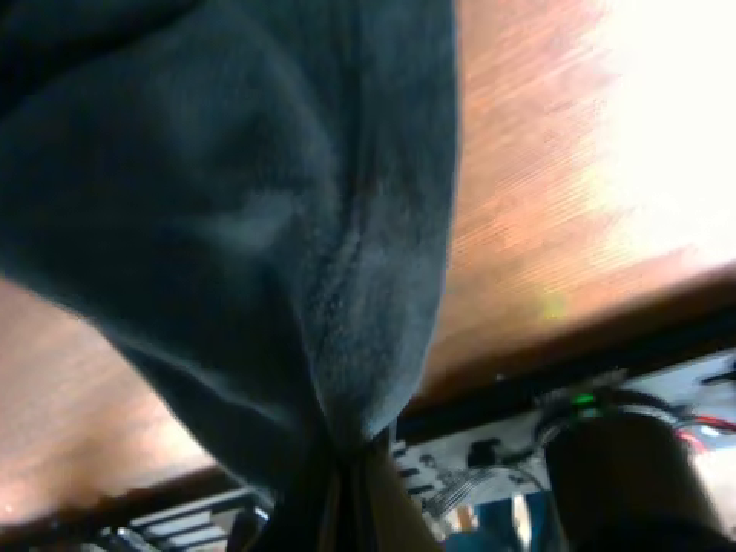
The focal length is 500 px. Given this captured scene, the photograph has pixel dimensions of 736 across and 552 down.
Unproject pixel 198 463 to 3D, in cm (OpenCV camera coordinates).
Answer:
(-12.4, 13.7, 35.7)

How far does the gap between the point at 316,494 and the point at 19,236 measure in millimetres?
229

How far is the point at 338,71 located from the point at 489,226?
0.303ft

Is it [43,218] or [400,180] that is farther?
[43,218]

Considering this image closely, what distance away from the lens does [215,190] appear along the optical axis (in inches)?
8.25

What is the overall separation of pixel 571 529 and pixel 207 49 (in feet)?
0.833

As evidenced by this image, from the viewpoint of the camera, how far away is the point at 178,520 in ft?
1.238

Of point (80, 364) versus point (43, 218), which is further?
point (80, 364)

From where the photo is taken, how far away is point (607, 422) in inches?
9.12

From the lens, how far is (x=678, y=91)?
18.2 centimetres

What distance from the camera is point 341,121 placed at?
192 millimetres

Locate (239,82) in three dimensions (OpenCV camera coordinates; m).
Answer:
(-0.049, -0.075, 0.188)

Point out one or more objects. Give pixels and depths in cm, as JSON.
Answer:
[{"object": "wooden table", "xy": [532, 200], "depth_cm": 21.2}]

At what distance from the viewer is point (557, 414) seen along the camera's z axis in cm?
24.9

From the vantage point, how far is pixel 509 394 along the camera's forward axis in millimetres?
274

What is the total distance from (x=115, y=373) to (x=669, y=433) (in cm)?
30.0

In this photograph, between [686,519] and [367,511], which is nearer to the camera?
[367,511]

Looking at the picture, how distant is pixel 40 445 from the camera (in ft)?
1.194
